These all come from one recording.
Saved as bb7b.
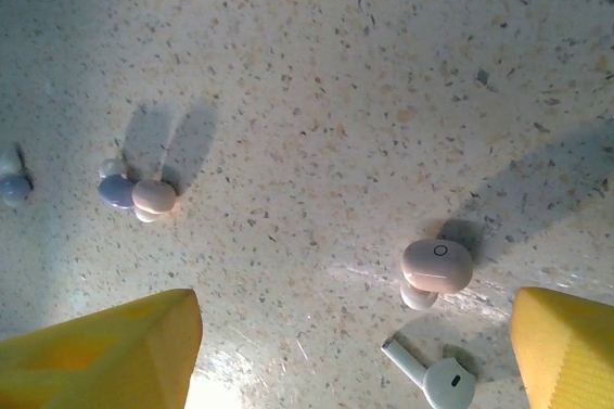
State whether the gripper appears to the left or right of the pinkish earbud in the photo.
left

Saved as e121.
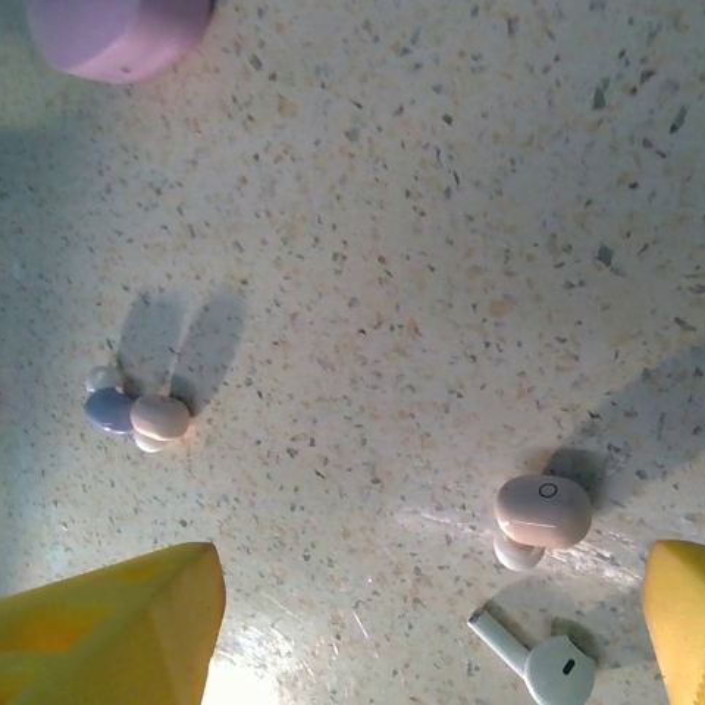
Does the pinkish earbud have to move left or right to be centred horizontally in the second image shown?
left

